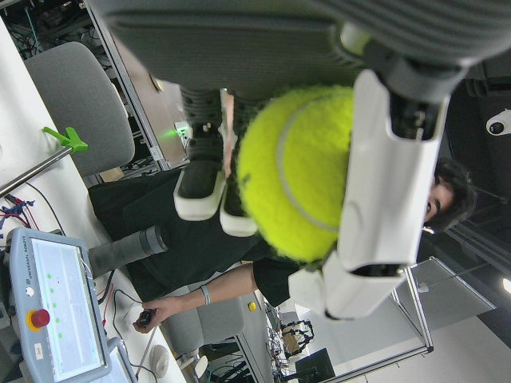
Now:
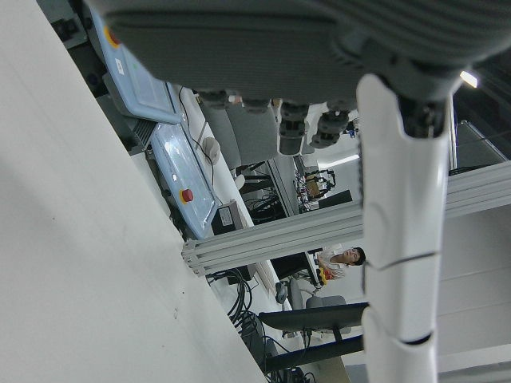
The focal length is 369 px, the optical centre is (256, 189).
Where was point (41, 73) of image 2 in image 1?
out of view
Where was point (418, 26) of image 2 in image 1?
on the gripper
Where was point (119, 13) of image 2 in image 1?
on the gripper
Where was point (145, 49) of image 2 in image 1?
on the gripper
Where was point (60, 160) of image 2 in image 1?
out of view
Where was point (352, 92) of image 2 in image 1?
on the gripper
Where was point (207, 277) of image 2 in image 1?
out of view
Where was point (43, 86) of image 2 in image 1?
out of view
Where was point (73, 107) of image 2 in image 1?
out of view
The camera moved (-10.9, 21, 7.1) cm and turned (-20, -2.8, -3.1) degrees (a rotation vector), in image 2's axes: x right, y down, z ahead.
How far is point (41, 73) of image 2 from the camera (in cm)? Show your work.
Same point in image 1: out of view, so can't triangulate
Depth by eye ≈ 43.9 cm
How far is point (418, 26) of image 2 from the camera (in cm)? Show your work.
Same point in image 1: it moves with the camera, so can't triangulate
Depth by eye ≈ 6.2 cm
